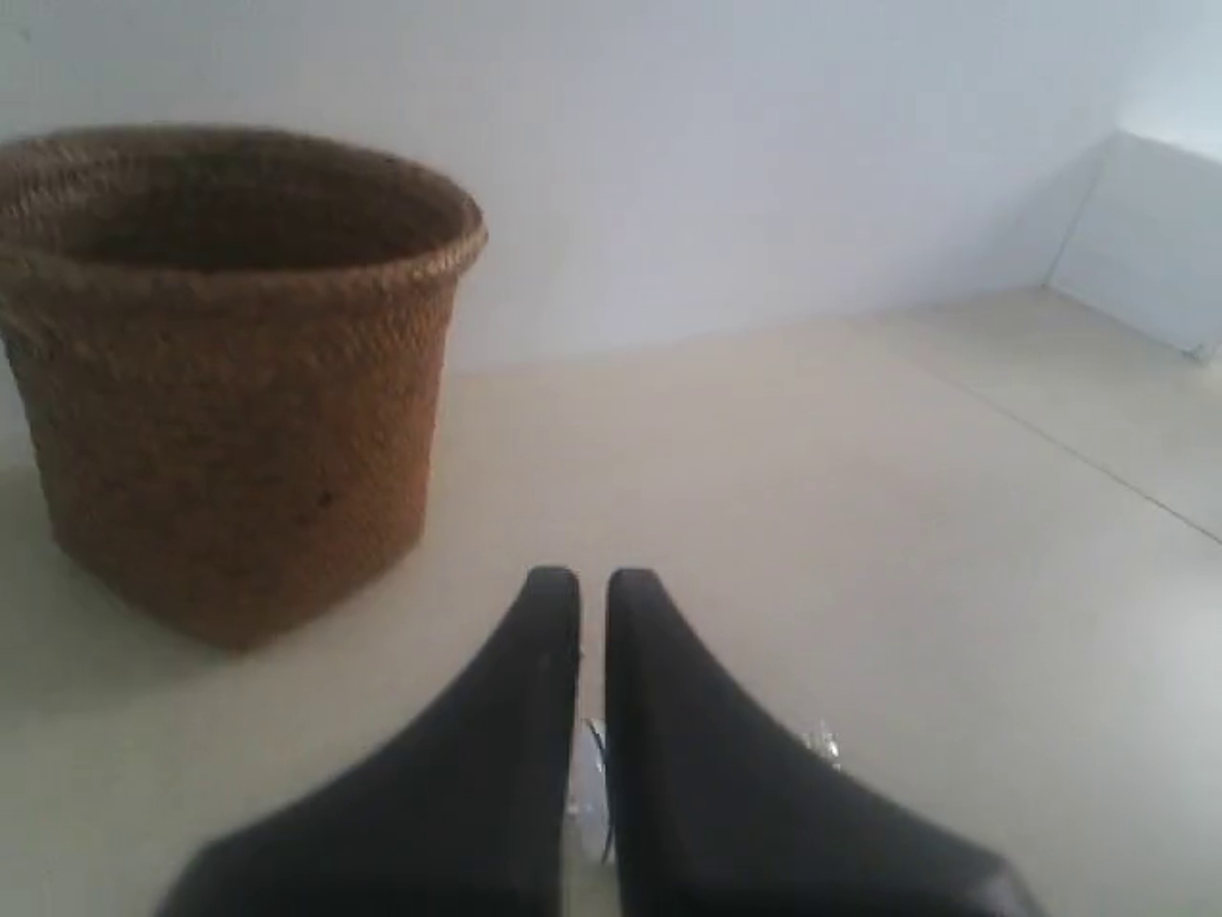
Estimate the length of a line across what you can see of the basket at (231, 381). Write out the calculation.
True size: about 31.4 cm
Edge pixels: (244, 128), (244, 648)
Size in the image = 648 - 128 = 520 px
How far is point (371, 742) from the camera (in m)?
0.485
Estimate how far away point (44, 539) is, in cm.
57.3
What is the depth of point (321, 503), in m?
0.493
